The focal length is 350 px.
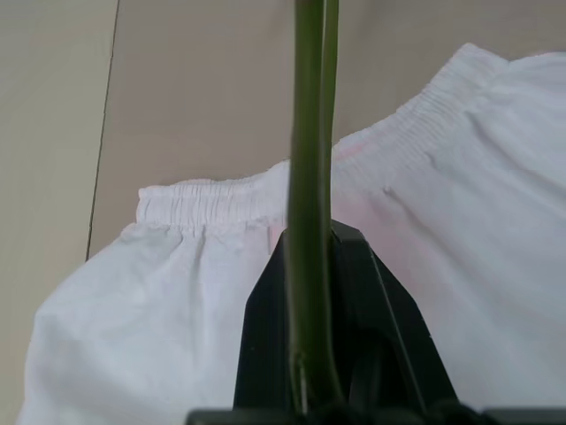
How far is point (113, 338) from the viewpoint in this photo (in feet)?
0.705

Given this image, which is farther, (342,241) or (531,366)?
(531,366)

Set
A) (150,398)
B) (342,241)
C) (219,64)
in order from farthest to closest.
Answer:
(219,64) → (150,398) → (342,241)

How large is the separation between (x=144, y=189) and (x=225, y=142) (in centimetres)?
6.6

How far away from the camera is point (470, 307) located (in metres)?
0.162

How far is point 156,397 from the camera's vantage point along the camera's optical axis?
19.8 cm

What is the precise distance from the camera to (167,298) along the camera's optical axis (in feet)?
0.706

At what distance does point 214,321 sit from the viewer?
200 millimetres

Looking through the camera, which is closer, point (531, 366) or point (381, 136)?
point (531, 366)

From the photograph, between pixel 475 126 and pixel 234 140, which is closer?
pixel 475 126

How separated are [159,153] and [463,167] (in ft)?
0.704

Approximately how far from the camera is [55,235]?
28.7 centimetres

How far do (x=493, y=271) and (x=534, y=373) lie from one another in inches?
1.77

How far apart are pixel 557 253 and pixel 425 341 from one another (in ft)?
0.459

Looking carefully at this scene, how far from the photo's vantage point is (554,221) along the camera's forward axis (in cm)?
16.2

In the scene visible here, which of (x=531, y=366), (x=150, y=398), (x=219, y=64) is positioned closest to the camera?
(x=531, y=366)

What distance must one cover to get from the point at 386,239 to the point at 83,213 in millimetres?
239

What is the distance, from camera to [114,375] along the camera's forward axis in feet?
0.681

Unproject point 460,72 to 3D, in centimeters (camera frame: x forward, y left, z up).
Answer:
(19.9, -10.3, 8.0)

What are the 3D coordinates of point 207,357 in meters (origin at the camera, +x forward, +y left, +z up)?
(0.195, 0.041, -0.082)

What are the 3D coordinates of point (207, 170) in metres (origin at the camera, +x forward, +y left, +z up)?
(0.251, 0.053, 0.030)

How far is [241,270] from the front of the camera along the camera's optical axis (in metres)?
0.205

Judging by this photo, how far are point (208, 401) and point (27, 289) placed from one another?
7.51 inches
